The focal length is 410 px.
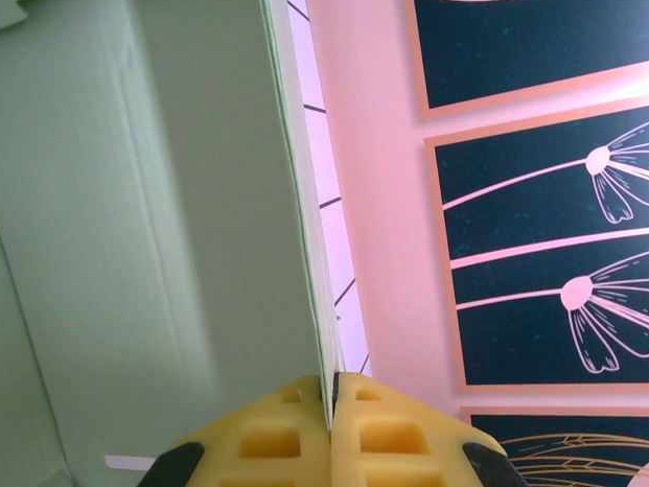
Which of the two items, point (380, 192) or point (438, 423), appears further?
point (380, 192)

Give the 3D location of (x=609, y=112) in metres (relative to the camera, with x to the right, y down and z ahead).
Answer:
(0.296, -0.136, 0.427)

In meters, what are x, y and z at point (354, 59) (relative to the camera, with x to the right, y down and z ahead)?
(0.036, -0.217, 0.487)

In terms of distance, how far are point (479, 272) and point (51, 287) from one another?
1.509 ft

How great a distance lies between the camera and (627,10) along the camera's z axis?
40.6cm

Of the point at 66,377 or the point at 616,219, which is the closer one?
the point at 66,377

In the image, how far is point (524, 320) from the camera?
496 millimetres

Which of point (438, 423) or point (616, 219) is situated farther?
point (616, 219)

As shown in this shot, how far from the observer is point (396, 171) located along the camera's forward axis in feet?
1.64

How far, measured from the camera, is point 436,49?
0.46 m

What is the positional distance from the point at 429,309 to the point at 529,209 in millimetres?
168

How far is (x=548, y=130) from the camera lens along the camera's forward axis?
1.465 ft

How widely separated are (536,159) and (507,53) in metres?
0.12

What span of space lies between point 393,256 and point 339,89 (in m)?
0.21

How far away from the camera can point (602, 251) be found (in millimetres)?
455

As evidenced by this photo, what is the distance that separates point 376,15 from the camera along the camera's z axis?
47.1 cm

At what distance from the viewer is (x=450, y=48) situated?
458 mm
